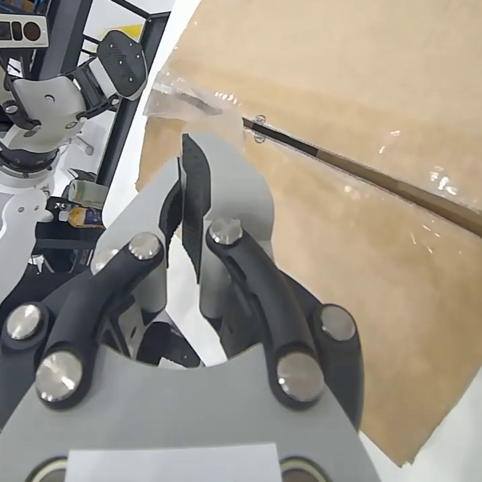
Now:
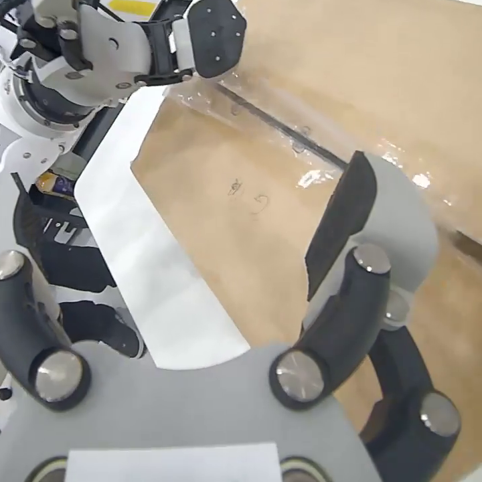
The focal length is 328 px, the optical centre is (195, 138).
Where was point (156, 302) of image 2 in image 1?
[192, 301]
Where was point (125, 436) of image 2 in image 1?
on the gripper
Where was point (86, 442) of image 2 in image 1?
on the gripper
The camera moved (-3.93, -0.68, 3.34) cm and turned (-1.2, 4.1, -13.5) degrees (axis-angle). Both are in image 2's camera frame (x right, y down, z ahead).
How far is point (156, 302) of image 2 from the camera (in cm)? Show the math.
Same point in image 1: (192, 301)
Lens distortion: small
With the camera's turn undone = (192, 301) rotated by (1.2, -4.1, 13.5) degrees = (132, 286)
Disparity in x = 132 - 156 = -24 px
Pixels from centre = 132 - 195 = -63 px
Depth = (focal length * move right - pixels from centre * move ahead) / disparity = (328 * (-3.93) - (-63) * 3.34) / (-24) = (-1289.04 - (-210.42)) / (-24) = -1078.62 / (-24) = 44.9 cm
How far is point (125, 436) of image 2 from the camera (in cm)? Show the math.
Same point in image 1: it moves with the camera, so can't triangulate
Depth ~ 5.7 cm
